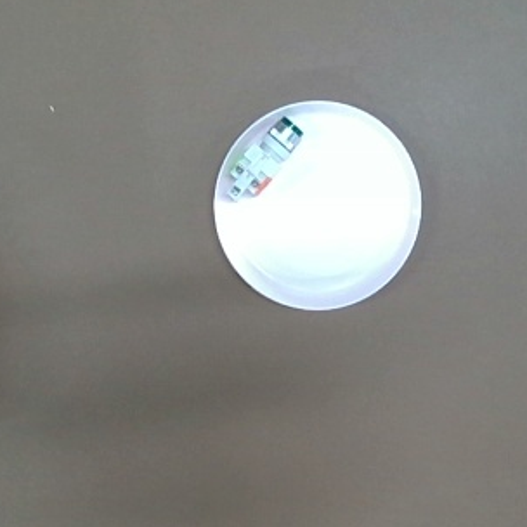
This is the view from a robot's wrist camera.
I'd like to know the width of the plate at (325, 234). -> 0.184 metres
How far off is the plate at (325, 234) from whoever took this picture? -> 0.615 metres
